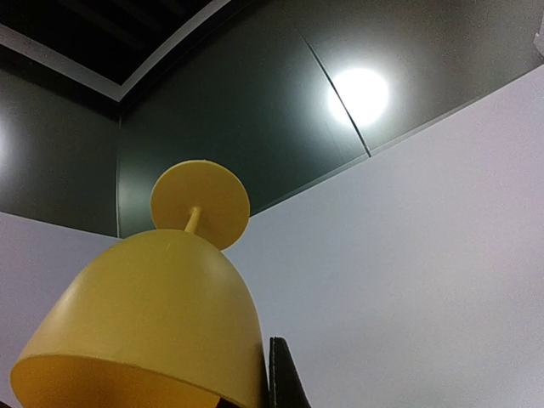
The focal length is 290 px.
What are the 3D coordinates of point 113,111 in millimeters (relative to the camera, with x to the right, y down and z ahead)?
(-824, -501, 1381)

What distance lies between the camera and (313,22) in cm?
81.1

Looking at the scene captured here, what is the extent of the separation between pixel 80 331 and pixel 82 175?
128.7 centimetres

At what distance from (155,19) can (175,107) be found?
0.54 meters

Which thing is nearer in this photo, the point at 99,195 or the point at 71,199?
the point at 71,199

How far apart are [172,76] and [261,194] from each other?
80.7 cm

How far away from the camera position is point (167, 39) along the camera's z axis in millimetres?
1253

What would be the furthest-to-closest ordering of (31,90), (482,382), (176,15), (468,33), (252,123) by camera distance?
(176,15)
(31,90)
(252,123)
(468,33)
(482,382)

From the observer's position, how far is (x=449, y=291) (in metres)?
0.43

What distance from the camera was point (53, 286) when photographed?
20.66 inches

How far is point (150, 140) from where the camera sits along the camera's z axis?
3.795 feet

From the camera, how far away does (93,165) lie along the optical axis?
115.9 centimetres

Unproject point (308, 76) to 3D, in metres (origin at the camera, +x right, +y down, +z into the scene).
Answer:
(0.119, -0.365, 0.773)

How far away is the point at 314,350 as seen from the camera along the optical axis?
0.54m

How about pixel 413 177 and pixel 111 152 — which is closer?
pixel 413 177

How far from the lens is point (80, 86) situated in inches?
46.61

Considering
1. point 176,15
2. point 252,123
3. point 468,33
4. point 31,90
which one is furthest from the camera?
point 176,15

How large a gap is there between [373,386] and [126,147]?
4.425 ft

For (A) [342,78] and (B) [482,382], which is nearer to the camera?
(B) [482,382]

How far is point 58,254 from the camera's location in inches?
22.21

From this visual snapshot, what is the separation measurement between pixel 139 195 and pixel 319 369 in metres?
0.92

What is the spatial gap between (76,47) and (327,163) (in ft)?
4.51

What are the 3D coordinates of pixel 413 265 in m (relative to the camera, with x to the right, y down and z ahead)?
(0.267, 0.111, 0.477)
